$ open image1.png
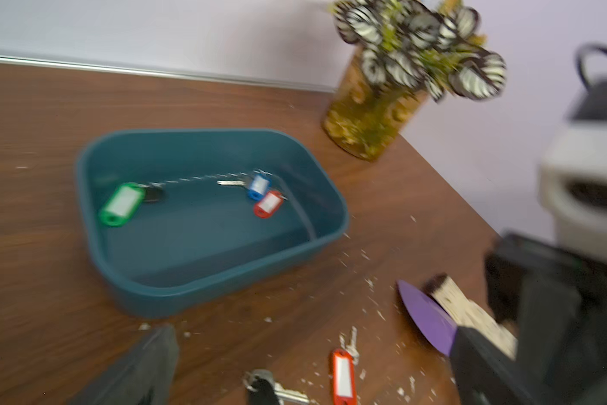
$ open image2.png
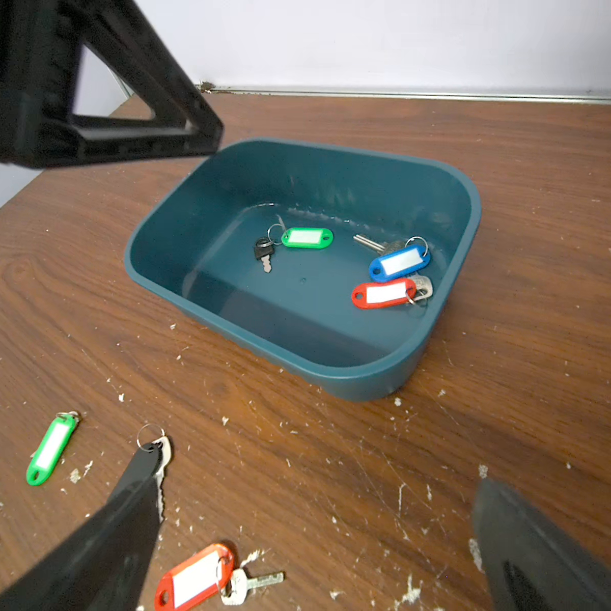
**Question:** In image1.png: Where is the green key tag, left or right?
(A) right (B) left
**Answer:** B

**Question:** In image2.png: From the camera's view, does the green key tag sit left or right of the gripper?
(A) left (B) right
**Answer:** A

